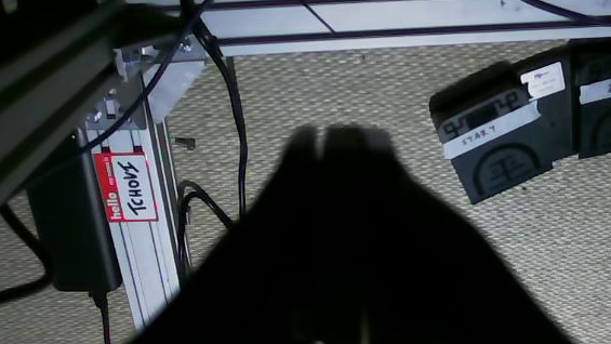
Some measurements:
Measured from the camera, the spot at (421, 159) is 25 inches away.
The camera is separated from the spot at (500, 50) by 22 inches.
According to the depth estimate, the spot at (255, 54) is 21 inches from the camera.
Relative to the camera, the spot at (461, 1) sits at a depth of 20 inches.
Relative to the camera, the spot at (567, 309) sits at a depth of 28 inches.
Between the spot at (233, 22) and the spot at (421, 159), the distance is 9 inches.
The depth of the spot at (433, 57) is 23 inches.
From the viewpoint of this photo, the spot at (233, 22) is 21 inches away.
